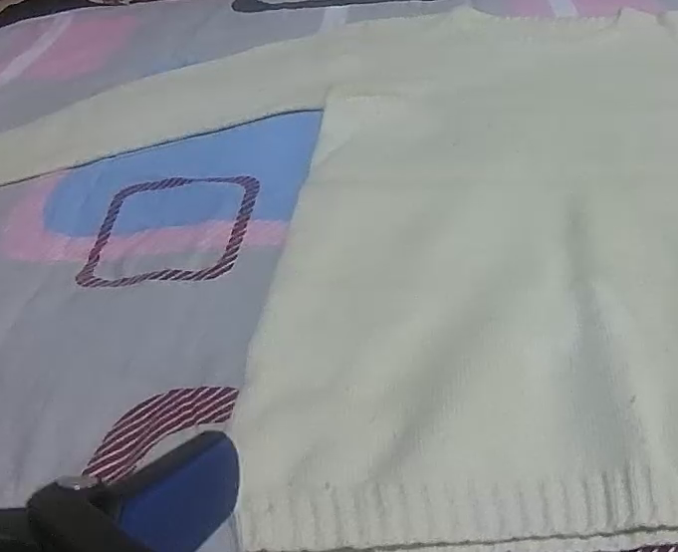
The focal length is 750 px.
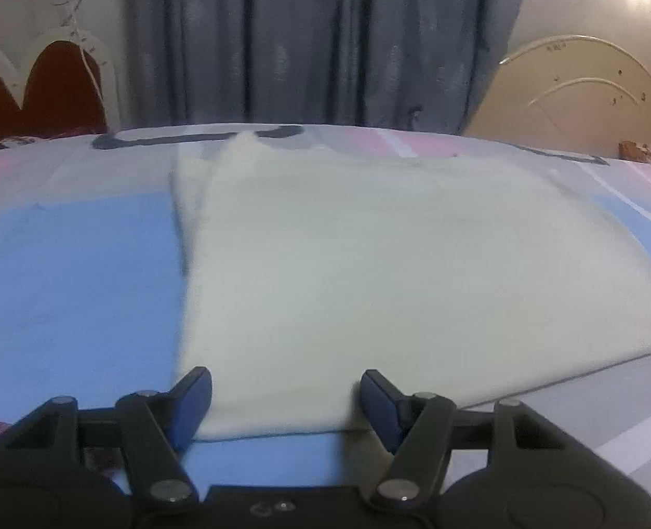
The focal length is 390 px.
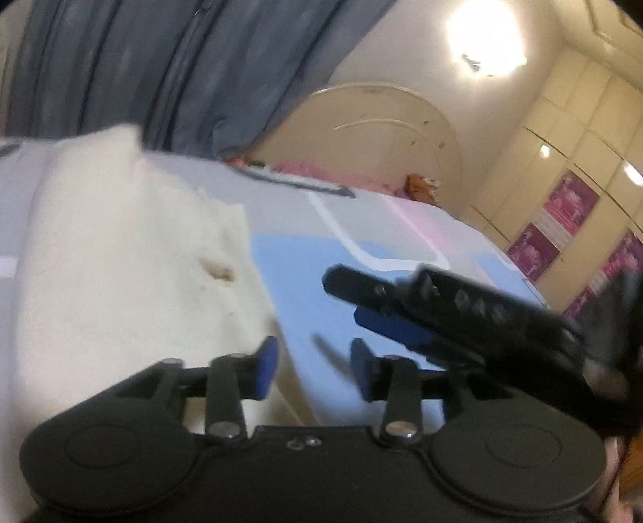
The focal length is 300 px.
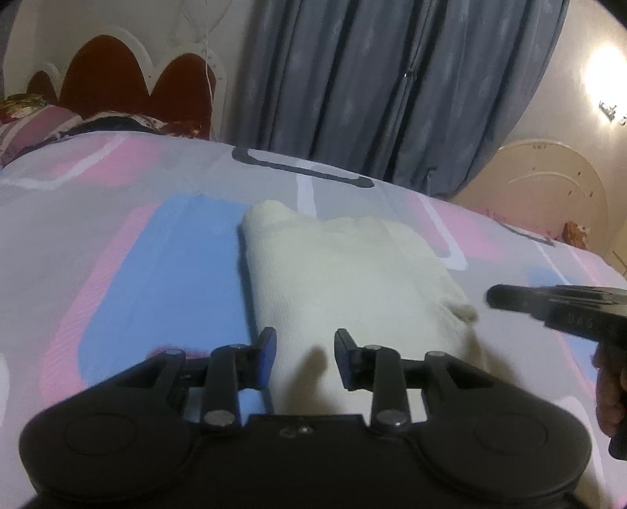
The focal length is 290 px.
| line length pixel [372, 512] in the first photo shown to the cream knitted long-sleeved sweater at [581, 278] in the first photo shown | 17 cm |
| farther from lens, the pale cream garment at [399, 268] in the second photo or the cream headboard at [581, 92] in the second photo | the cream headboard |
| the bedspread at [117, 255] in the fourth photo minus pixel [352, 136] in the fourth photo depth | -100 cm |
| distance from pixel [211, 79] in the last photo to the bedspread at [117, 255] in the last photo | 119 cm |
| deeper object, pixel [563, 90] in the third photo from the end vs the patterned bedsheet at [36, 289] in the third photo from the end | pixel [563, 90] in the third photo from the end |
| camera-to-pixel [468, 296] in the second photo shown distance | 20 cm |
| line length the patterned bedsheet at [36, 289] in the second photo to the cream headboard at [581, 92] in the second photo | 192 cm |
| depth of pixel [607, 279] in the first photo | 36 cm |
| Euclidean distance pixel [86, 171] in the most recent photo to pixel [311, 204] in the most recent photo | 31 cm |
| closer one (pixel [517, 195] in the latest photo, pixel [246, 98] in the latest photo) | pixel [246, 98] in the latest photo |
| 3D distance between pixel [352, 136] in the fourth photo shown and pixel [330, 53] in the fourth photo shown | 40 cm |
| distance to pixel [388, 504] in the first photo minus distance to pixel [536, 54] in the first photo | -31 cm |
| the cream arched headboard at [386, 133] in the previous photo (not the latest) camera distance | 148 cm |
